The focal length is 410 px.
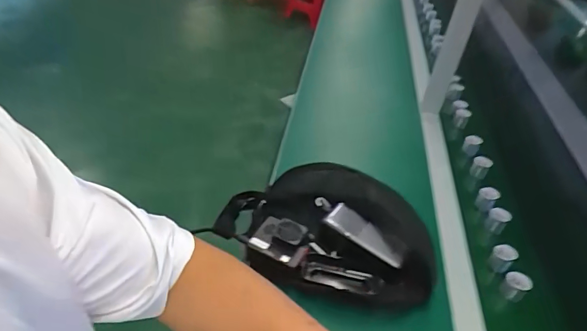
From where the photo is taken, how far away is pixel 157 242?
372 mm

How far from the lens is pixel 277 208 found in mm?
662

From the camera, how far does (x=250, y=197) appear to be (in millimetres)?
684

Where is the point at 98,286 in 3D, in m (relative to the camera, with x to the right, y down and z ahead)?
(-0.154, 0.096, 0.327)

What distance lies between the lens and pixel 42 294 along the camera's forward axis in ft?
0.87

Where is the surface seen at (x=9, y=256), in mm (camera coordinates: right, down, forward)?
(-169, 54, 244)

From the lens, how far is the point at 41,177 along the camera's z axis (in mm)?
268

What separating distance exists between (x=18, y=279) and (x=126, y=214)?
12.1 cm

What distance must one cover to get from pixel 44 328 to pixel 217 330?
160mm

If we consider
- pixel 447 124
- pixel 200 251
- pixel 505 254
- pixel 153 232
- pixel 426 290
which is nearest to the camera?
pixel 153 232

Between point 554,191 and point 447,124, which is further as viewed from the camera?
point 554,191

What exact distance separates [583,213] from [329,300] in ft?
3.20

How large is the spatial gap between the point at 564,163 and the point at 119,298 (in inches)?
47.42

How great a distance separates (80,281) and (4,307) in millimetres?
68

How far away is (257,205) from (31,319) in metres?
0.43

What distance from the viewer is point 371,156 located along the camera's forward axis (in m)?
1.64

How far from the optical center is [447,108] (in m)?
1.02

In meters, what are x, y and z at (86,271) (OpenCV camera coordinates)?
(-0.155, 0.079, 0.307)

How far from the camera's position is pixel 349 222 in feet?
2.06

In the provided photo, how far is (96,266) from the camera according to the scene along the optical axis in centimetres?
31.6

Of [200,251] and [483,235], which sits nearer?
[200,251]

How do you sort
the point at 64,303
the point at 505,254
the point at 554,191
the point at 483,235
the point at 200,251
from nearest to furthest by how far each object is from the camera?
the point at 64,303 → the point at 200,251 → the point at 505,254 → the point at 483,235 → the point at 554,191

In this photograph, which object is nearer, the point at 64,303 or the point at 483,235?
the point at 64,303
